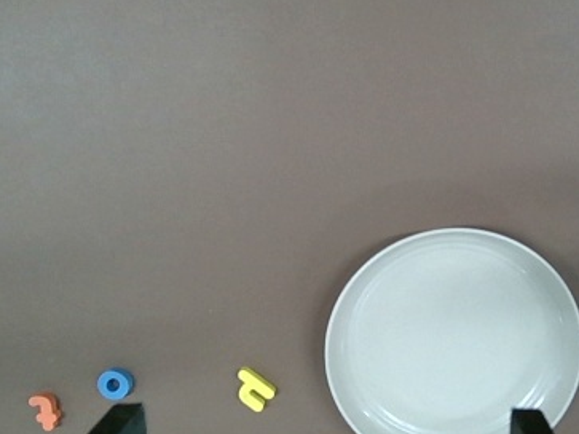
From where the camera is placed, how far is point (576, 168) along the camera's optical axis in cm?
44.3

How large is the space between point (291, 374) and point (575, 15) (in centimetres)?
35.3

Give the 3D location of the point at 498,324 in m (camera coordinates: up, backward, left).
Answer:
(-0.085, -0.472, -0.164)

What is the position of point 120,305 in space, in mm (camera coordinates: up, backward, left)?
(-70, -513, 132)

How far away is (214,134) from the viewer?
1.563ft

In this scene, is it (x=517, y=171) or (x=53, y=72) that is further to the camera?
(x=53, y=72)

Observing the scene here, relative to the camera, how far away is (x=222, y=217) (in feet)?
1.602

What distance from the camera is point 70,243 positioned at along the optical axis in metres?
0.509

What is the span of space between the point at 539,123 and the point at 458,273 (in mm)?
130

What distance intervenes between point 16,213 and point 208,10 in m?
0.217

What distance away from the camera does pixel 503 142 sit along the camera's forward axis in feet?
1.469

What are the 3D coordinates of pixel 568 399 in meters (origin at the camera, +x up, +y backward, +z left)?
(-0.142, -0.457, -0.216)

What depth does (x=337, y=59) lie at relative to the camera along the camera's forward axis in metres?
0.453

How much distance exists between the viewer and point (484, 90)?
44.2 cm

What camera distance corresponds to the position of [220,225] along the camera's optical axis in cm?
49.0

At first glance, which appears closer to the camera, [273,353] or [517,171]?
[517,171]

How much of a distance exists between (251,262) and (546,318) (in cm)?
23.4

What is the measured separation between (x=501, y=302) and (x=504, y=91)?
0.163m

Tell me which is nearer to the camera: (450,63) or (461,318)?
(450,63)

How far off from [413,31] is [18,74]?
29.7cm

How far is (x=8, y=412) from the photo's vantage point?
0.544 meters
